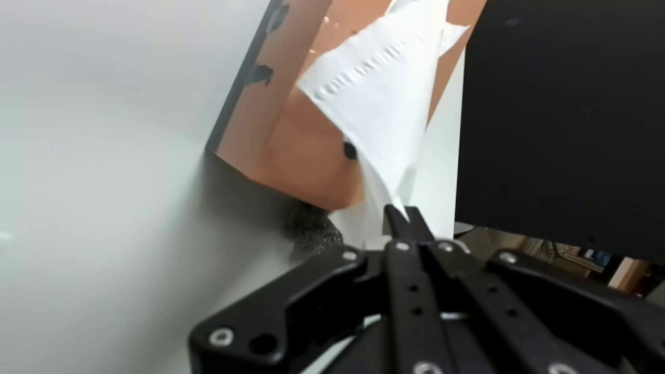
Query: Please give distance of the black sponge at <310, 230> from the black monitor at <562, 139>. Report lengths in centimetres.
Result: 47.2 cm
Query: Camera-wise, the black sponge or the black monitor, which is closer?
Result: the black sponge
